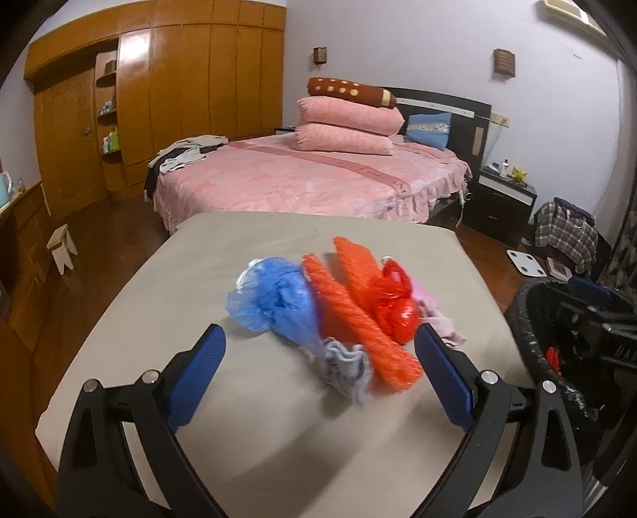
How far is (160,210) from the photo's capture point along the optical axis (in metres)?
1.291

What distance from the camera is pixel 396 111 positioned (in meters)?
1.230

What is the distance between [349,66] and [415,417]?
10.064ft

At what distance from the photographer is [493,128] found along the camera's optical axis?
4.752ft

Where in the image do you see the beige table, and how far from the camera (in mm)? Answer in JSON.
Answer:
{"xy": [279, 438], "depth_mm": 162}

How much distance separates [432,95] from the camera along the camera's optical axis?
1.668 metres

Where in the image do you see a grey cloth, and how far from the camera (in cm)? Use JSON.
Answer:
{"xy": [346, 371], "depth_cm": 17.0}

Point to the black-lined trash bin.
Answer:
(557,339)

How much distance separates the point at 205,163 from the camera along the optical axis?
1.126 meters

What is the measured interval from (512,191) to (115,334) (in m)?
2.050

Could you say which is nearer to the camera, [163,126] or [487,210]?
[487,210]

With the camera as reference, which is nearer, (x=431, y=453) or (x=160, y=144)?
(x=431, y=453)

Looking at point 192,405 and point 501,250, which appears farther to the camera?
point 501,250

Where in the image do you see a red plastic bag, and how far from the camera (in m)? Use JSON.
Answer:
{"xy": [394, 303], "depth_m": 0.243}

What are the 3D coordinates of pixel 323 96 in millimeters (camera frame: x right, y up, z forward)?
(18, 957, 1191)

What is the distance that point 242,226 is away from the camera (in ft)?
1.510

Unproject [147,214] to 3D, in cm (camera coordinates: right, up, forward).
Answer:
(-160.6, 44.2, 183.3)

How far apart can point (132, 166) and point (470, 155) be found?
346.3 centimetres

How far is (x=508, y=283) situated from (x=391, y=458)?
141.7 centimetres

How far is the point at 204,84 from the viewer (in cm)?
215.4

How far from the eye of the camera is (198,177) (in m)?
0.902

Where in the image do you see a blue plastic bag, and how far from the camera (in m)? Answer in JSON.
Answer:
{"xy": [271, 303], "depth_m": 0.234}
